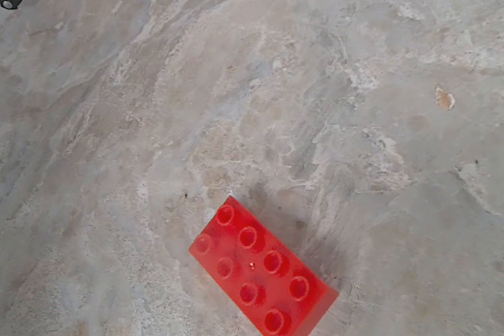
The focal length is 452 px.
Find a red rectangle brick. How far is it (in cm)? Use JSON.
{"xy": [264, 277], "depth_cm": 19.6}
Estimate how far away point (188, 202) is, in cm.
24.7
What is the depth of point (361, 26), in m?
0.244
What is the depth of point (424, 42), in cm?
22.6
